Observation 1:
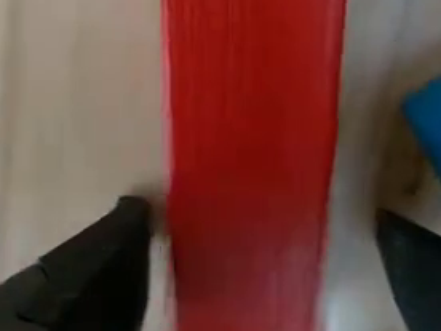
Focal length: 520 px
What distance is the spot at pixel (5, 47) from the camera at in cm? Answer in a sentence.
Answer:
The depth is 9.6 centimetres.
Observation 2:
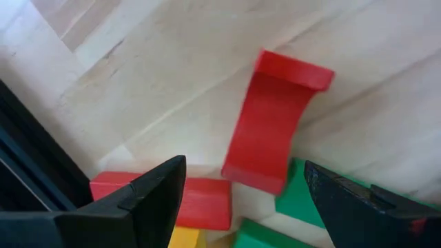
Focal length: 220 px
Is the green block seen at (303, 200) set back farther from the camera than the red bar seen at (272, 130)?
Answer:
yes
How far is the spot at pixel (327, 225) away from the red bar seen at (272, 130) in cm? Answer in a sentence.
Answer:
They're about 4.5 centimetres apart.
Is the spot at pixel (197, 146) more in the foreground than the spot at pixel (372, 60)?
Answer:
no
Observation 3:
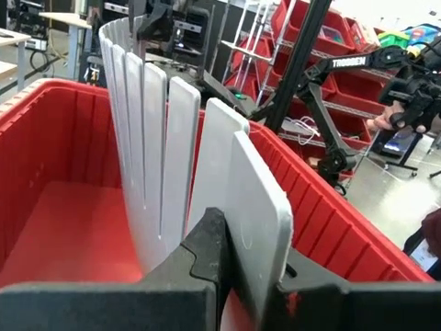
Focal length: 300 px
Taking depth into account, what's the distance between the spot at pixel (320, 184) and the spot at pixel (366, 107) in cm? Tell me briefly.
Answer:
Roughly 243.2 centimetres in a straight line.
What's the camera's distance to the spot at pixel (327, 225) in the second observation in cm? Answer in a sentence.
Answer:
The camera is 8.6 centimetres from the spot at pixel (327, 225) in the second observation.
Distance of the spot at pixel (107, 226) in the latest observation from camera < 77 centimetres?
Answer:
yes
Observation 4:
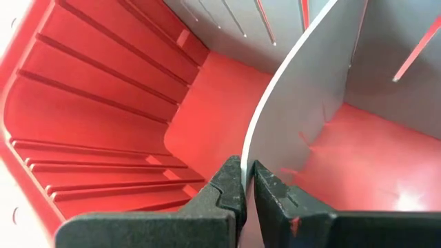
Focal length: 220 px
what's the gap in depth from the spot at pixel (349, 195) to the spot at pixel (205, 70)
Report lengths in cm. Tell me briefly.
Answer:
8.1 centimetres.
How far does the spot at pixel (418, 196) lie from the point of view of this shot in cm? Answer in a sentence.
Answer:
It's 17.5 centimetres away.
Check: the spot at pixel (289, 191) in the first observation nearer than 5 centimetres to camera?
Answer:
no
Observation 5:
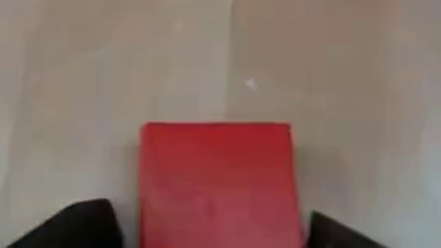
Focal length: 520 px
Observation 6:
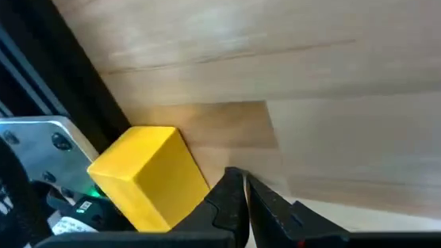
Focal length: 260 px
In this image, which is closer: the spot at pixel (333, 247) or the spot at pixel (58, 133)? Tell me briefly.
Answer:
The spot at pixel (333, 247), I think.
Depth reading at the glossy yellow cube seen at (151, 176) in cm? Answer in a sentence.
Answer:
The camera is 9.5 centimetres from the glossy yellow cube seen at (151, 176).
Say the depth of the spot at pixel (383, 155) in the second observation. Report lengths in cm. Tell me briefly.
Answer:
12.0 centimetres or so.
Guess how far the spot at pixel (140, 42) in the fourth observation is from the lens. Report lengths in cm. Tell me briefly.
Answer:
21.0 centimetres.
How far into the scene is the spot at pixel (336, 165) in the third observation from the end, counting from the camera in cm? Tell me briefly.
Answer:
20.2 centimetres.
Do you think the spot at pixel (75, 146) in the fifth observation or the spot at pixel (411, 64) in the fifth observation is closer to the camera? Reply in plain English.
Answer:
Looks like the spot at pixel (75, 146) in the fifth observation.
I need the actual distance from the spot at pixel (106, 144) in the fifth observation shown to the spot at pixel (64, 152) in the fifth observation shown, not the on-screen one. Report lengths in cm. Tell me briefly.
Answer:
Best guess: 0.8 centimetres.
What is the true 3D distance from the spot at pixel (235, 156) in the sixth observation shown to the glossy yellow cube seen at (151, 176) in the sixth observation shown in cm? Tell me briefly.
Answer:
~3.3 centimetres
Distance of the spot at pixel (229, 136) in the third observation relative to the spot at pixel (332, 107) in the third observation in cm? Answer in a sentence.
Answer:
I'd say 259.8 centimetres.
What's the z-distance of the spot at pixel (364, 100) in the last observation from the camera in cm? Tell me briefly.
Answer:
About 6.6 centimetres from the camera.
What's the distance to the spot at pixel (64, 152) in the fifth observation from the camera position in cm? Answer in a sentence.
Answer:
Its depth is about 9.8 centimetres.
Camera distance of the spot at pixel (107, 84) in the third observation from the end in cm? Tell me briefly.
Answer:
Roughly 20.5 centimetres from the viewpoint.
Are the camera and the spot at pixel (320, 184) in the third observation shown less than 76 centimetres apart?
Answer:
yes
